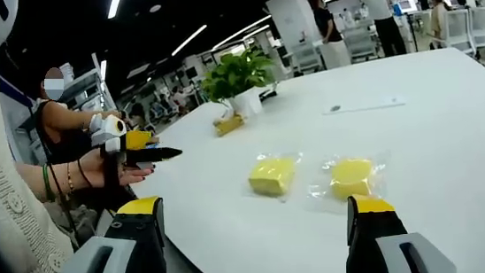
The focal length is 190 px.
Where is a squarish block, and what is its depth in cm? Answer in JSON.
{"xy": [271, 174], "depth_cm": 38.0}
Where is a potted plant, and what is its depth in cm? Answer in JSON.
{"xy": [236, 81], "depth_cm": 79.6}
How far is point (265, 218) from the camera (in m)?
0.320
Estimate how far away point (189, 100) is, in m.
5.464
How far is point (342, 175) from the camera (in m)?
0.287
